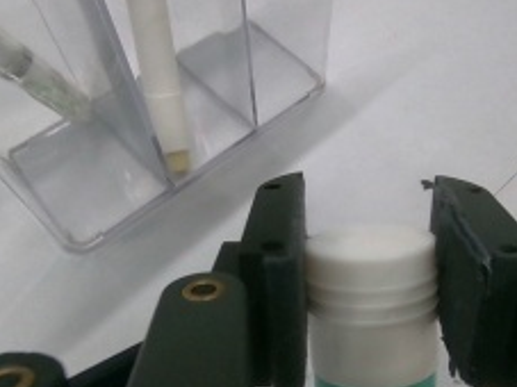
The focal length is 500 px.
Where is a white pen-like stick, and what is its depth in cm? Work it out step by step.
Pixel: (169, 128)
Opposite edges: (141, 84), (179, 77)
Size in the image = √((179 − 141)² + (84 − 77)²) = 39 px
Physical size ≈ 1.2 cm
Depth = focal length × physical size ÷ size in the image = 500 × 1.2 ÷ 39 = 15.4 cm
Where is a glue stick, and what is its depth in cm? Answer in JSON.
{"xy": [372, 335], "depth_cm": 9.1}
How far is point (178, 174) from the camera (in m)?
0.185
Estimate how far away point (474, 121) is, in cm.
21.3
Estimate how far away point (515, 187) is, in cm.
19.9
